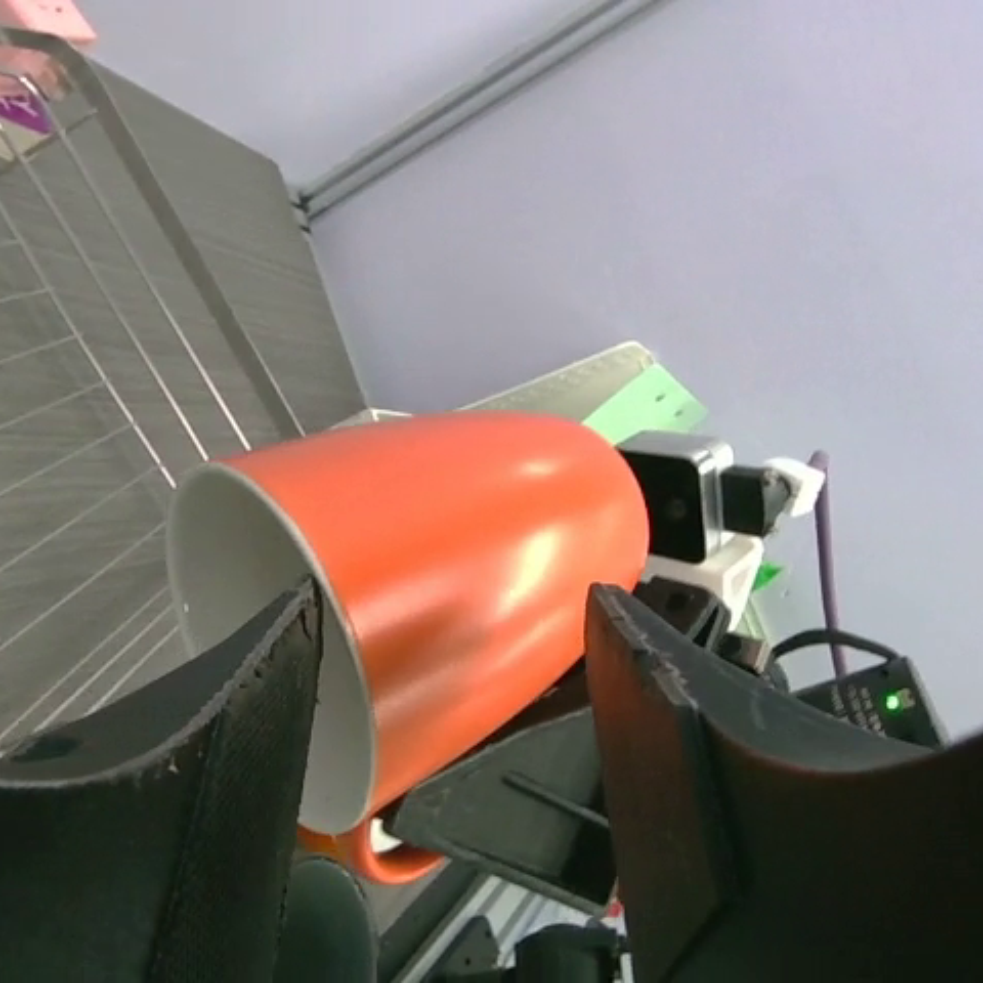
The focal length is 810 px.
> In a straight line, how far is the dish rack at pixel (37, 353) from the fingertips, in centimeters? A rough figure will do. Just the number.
43
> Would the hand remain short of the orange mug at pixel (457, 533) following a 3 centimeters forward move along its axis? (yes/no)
No
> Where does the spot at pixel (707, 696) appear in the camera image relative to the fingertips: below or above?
Below
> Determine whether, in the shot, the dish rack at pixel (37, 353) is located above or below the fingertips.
Above
